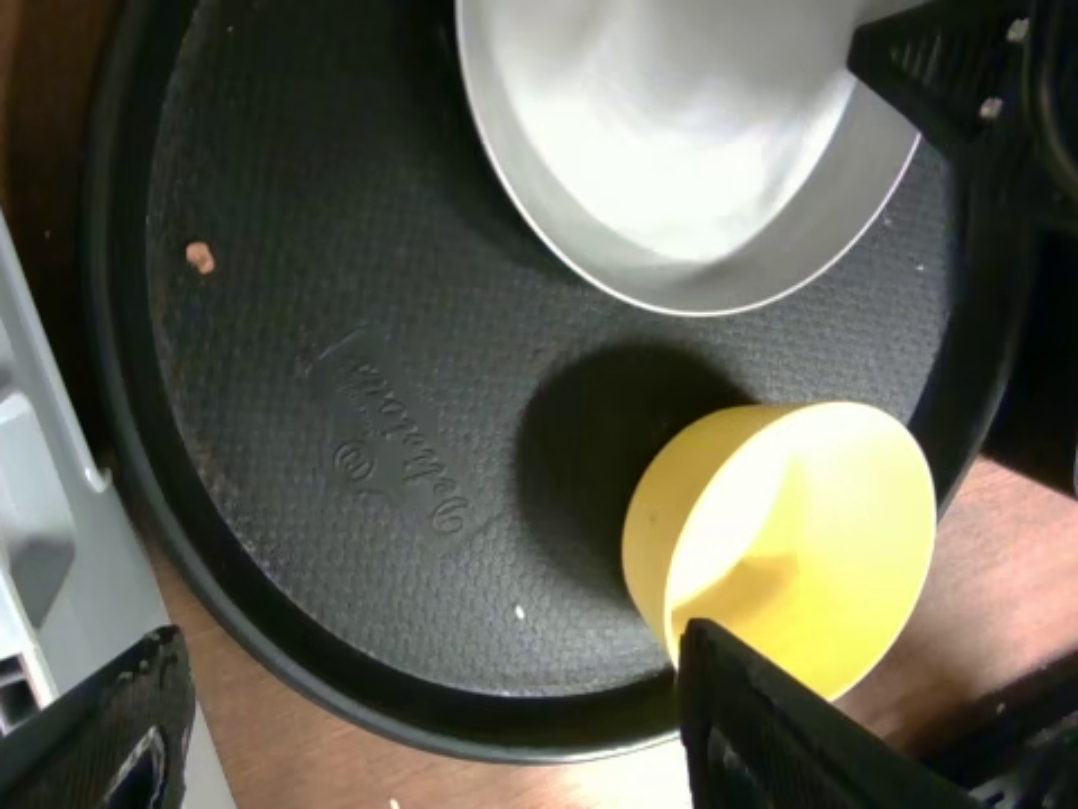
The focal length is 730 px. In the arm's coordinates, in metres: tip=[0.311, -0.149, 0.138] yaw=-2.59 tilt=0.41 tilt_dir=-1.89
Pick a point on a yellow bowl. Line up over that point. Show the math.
Yellow bowl: at (780, 529)
Spot straight below the gripper: (290, 427)
Offset right in the picture ≈ 0.202 m
Offset up in the picture ≈ -0.056 m
Picture right, in the arm's axes = (cos(yaw), sin(yaw)) = (cos(-2.59), sin(-2.59)) = (-0.852, -0.524)
Picture up, in the arm's axes = (-sin(yaw), cos(yaw)) = (0.524, -0.852)
Move = offset right · picture right + offset up · picture up = 0.202 · (-0.852, -0.524) + (-0.056) · (0.524, -0.852) = (-0.201, -0.058) m
Goal = tip + move = (0.311, -0.149) + (-0.201, -0.058) = (0.110, -0.207) m
Distance to move = √((-0.201)² + (-0.058)²) = 0.209 m
Lined up to begin with (within 0.02 m)? 0.209 ≥ 0.02, so no
